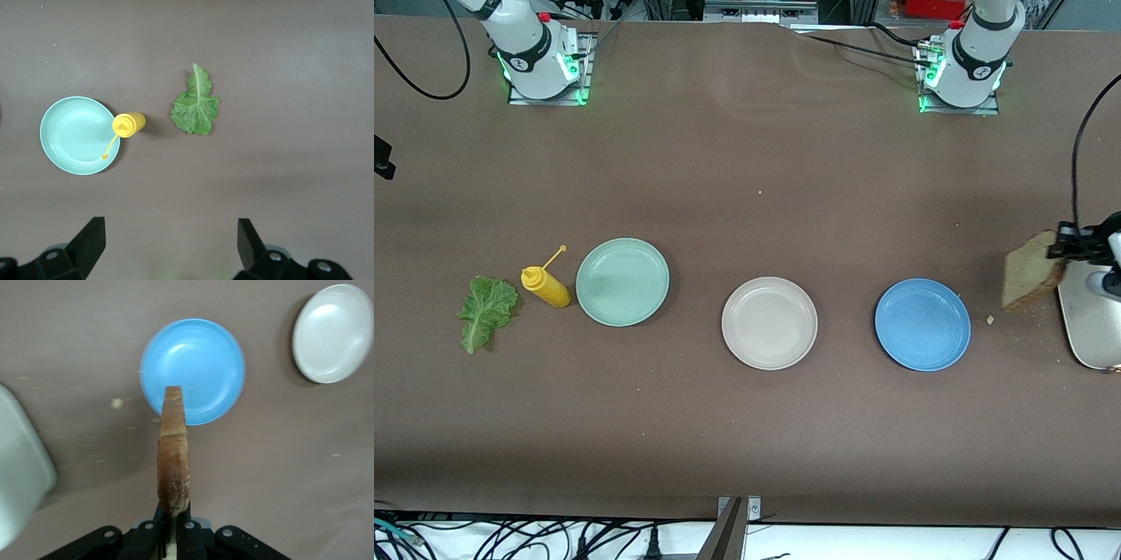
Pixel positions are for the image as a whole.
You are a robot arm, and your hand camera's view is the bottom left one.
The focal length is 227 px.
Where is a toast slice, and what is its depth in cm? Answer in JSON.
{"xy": [174, 449], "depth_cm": 12.3}
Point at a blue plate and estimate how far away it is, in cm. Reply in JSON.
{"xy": [193, 370], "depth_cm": 44.3}
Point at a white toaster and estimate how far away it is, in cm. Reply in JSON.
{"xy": [18, 479], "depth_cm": 31.8}
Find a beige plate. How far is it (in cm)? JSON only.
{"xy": [333, 332], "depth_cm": 48.7}
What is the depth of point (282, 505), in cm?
61.2
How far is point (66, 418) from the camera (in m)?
0.42
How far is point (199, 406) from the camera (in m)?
0.47
